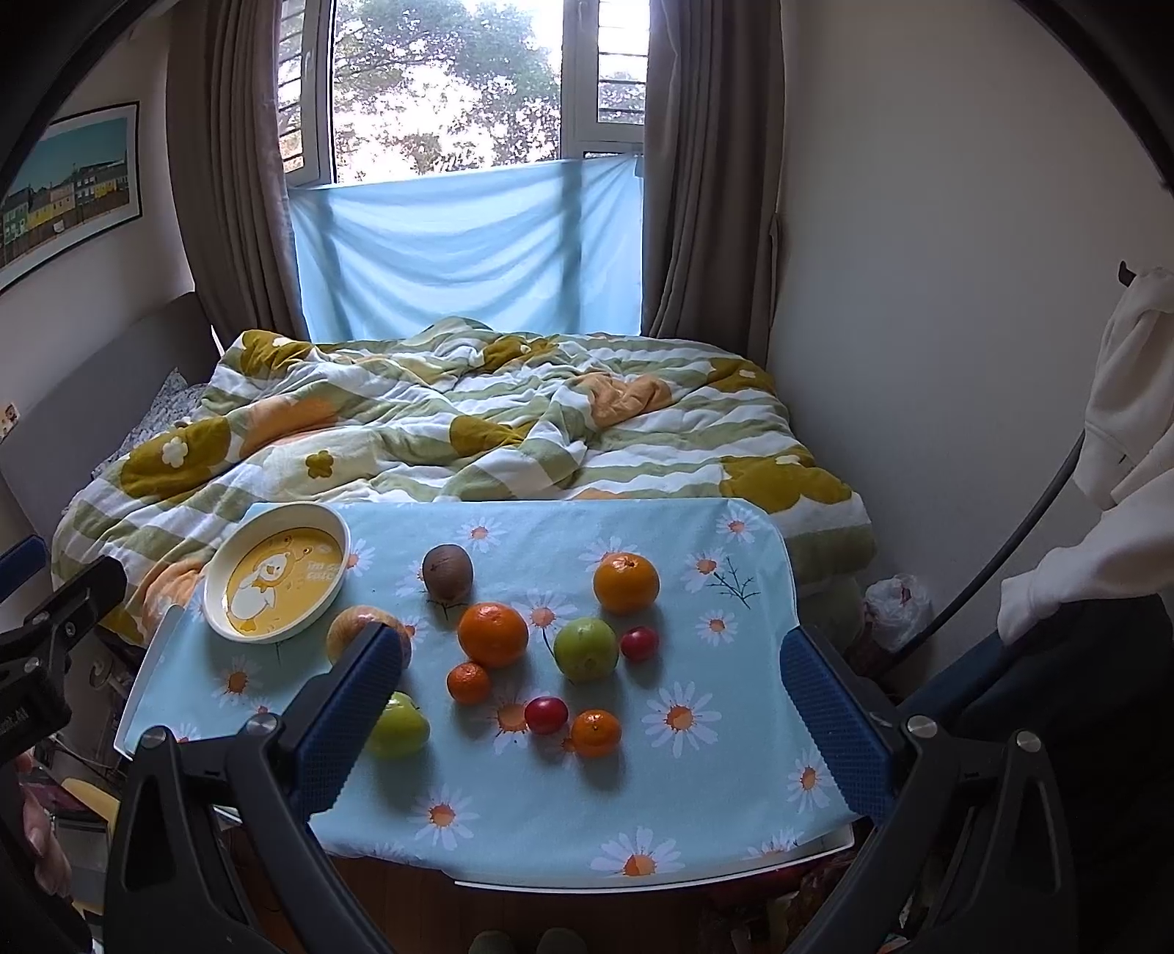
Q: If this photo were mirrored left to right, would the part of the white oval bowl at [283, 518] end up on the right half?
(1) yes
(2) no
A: 1
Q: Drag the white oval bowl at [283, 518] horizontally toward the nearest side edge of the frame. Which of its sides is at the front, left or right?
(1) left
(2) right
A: 1
